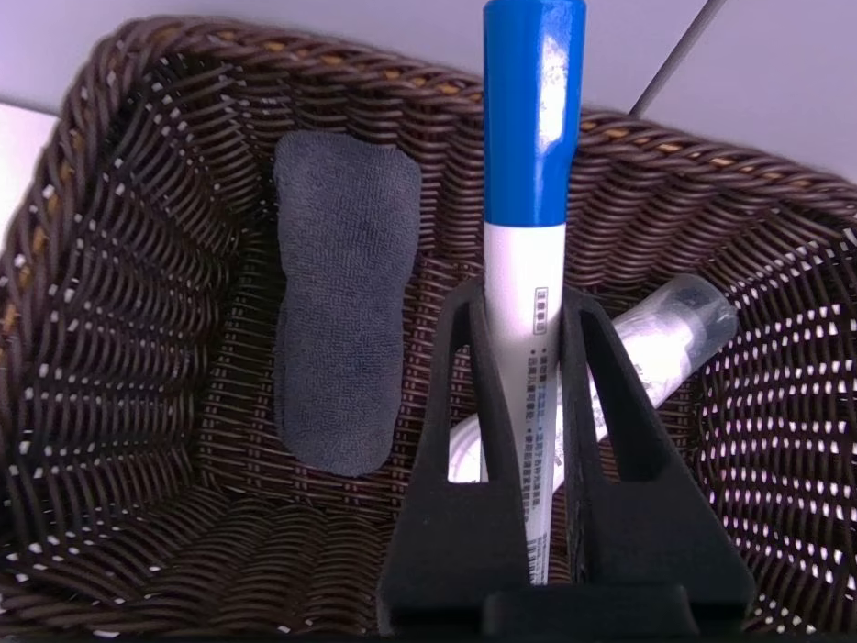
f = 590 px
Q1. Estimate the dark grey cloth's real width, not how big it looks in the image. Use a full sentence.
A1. The physical width of the dark grey cloth comes out to 4.5 cm.

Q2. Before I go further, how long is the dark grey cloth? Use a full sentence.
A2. Lengthwise, the dark grey cloth comes in at around 12.7 cm.

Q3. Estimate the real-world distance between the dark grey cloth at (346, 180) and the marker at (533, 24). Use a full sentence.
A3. A straight line from the dark grey cloth at (346, 180) to the marker at (533, 24) would be 13.4 cm long.

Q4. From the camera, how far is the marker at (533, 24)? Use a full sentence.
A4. The estimated depth of the marker at (533, 24) from the camera is 9.5 cm.

